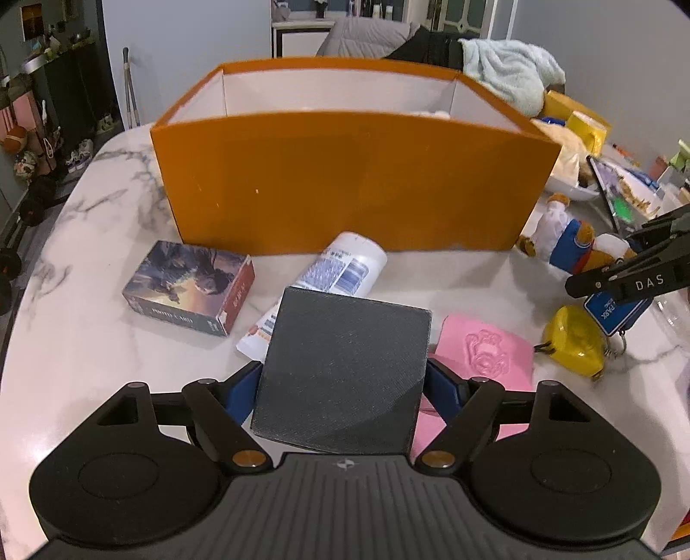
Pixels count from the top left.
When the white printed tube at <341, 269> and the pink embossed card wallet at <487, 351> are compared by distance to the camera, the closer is the pink embossed card wallet.
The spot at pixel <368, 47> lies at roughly 0.76 m from the camera.
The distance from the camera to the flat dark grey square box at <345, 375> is 0.12 m.
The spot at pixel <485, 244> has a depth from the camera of 0.27 m.
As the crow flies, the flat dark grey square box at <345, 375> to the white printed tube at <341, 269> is 0.10 m.
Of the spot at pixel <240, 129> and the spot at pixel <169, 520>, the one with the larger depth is the spot at pixel <240, 129>.
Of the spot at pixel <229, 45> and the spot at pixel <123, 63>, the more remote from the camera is the spot at pixel <229, 45>.
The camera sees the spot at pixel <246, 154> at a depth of 0.18 m.
